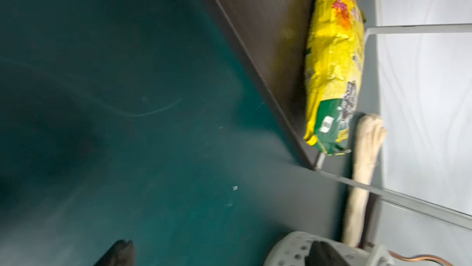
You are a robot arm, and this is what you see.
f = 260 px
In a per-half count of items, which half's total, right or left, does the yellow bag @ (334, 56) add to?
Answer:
right
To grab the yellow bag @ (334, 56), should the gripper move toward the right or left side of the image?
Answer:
right
